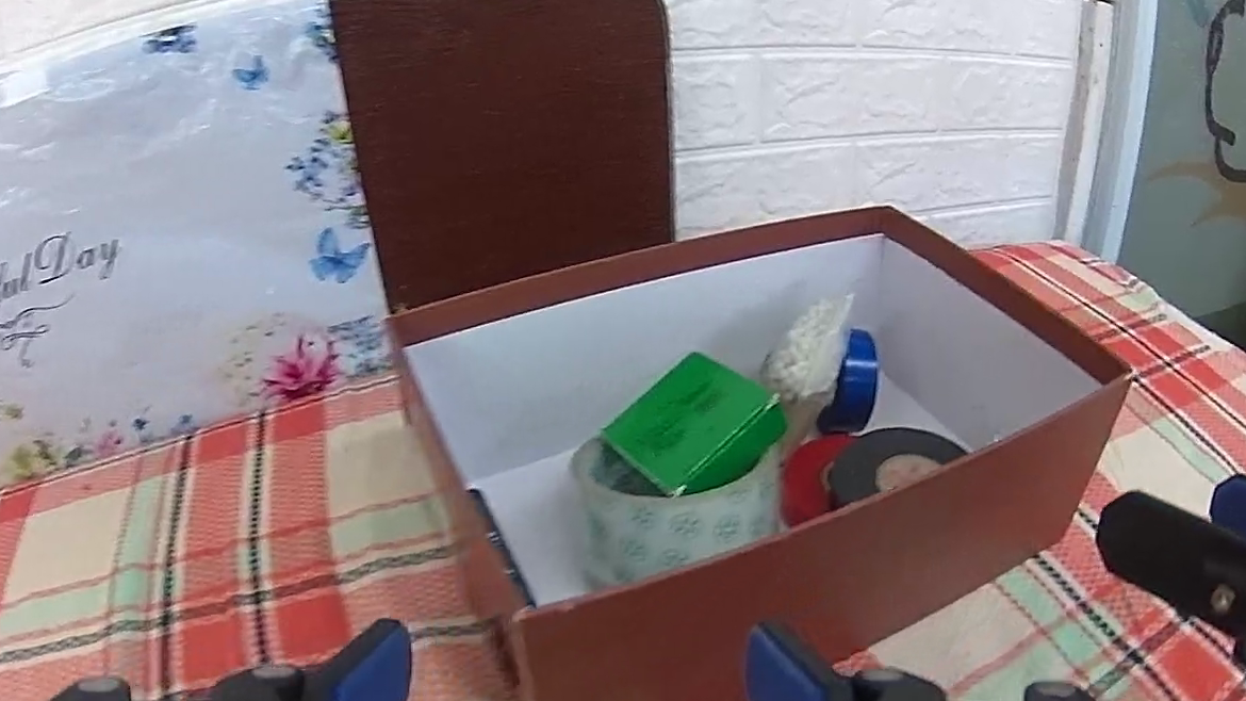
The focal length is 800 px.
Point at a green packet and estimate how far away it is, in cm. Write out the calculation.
Location: (704, 422)
Edges: (646, 478), (753, 380)
Size in pixels = sqrt((753 - 646)**2 + (478 - 380)**2) = 145 px
Real size ~ 6.1 cm
Distance from the camera = focal length * real size / size in pixels = 800 * 6.1 / 145 = 33.7 cm
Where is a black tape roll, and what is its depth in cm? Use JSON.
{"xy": [882, 460], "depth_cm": 35.1}
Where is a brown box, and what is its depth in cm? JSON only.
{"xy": [509, 374], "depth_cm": 37.9}
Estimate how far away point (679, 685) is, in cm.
26.4
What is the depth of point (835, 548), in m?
0.245
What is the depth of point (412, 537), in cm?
38.3
